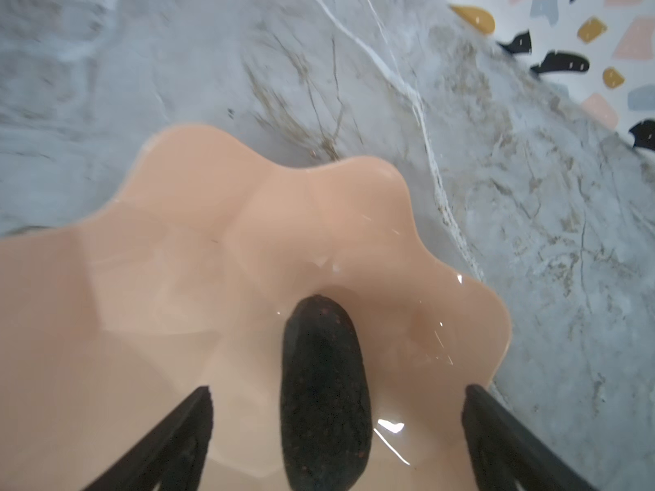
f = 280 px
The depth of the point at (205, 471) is 0.153 m.
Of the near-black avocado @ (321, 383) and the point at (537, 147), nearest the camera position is the near-black avocado @ (321, 383).
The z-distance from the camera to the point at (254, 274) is 0.169 m.
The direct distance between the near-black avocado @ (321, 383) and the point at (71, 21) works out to 0.267 m.
